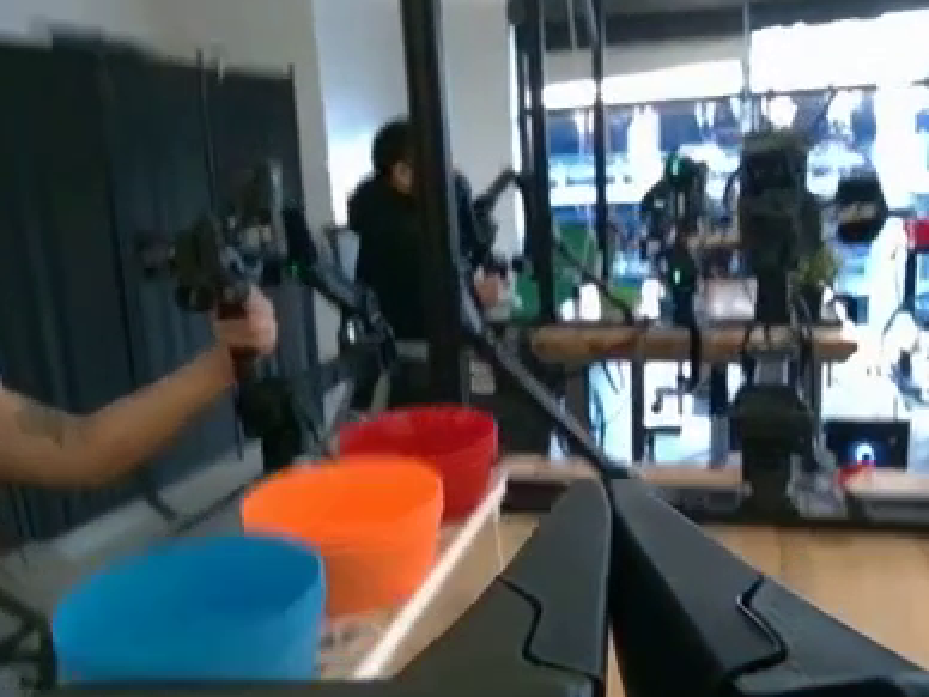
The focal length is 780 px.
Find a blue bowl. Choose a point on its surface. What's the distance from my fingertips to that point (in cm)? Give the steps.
Where the fingertips would meet: at (623, 522), depth: about 10.9 cm
Blue bowl: at (202, 611), depth: about 41.7 cm
Forward = object depth - fingertip depth = 41.7 - 10.9 = 30.8 cm
Right of the fingertips: about -19.6 cm
Down from the fingertips: about 10.1 cm
Straight-line distance = sqrt(forward^2 + right^2 + down^2) = sqrt(30.8^2 + (-19.6)^2 + 10.1^2) = 37.9 cm
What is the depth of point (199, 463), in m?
3.180
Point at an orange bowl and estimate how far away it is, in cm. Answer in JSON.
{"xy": [355, 504], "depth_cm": 52.6}
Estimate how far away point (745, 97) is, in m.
4.348
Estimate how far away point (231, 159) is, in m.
3.289
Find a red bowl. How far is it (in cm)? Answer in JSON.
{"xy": [436, 432], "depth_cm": 63.8}
